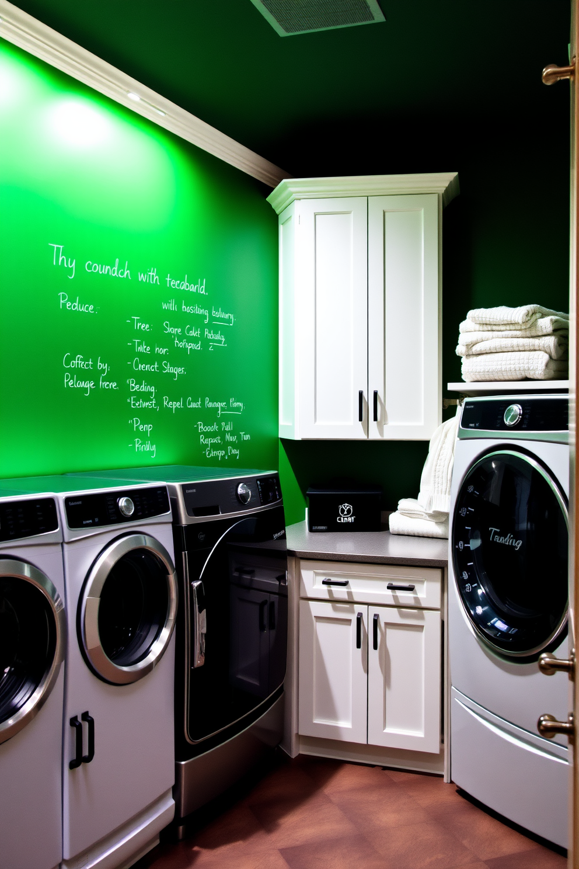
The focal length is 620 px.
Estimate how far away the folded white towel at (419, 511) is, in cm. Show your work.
Opposite edges: (397, 505), (448, 514)
True size ≈ 23.4 cm
Size in pixels = √((448 - 397)² + (514 - 505)²) = 52 px
Depth = focal length × true size / size in pixels = 620 × 23.4 / 52 = 279.0 cm
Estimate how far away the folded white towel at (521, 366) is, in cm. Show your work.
Opposite edges: (461, 367), (568, 364)
True size ≈ 39.9 cm
Size in pixels = √((568 - 461)² + (367 - 364)²) = 107 px
Depth = focal length × true size / size in pixels = 620 × 39.9 / 107 = 231.2 cm
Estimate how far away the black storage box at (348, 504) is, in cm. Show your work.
Opposite edges: (308, 507), (380, 507)
True size ≈ 34.3 cm
Size in pixels = 380 - 308 = 72 px
Depth = focal length × true size / size in pixels = 620 × 34.3 / 72 = 295.4 cm
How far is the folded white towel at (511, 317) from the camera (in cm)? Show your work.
Opposite edges: (468, 320), (569, 313)
True size ≈ 37.7 cm
Size in pixels = √((569 - 468)² + (320 - 313)²) = 101 px
Depth = focal length × true size / size in pixels = 620 × 37.7 / 101 = 231.4 cm
